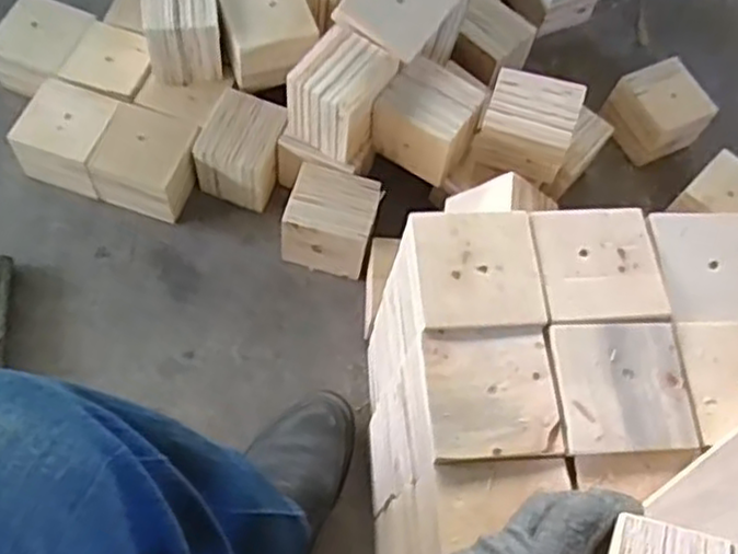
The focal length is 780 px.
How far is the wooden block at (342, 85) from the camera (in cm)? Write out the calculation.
Opposite edges: (366, 38), (307, 143)
Physical span ≈ 12.8 cm
Span in pixels = √((366 - 307)² + (143 - 38)²) = 120 px
Distance from the camera = focal length · physical span / span in pixels = 780 · 12.8 / 120 = 83.2 cm
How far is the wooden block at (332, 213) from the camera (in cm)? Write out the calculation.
Opposite edges: (341, 172), (313, 270)
Physical span ≈ 11.4 cm
Span in pixels = √((341 - 313)² + (270 - 172)²) = 102 px
Distance from the camera = focal length · physical span / span in pixels = 780 · 11.4 / 102 = 87.2 cm
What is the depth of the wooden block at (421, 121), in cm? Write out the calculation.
Opposite edges: (455, 73), (399, 166)
Physical span ≈ 11.7 cm
Span in pixels = √((455 - 399)² + (166 - 73)²) = 109 px
Distance from the camera = focal length · physical span / span in pixels = 780 · 11.7 / 109 = 83.7 cm
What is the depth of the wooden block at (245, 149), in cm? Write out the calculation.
Opposite edges: (260, 98), (222, 199)
Physical span ≈ 12.5 cm
Span in pixels = √((260 - 222)² + (199 - 98)²) = 108 px
Distance from the camera = focal length · physical span / span in pixels = 780 · 12.5 / 108 = 90.3 cm
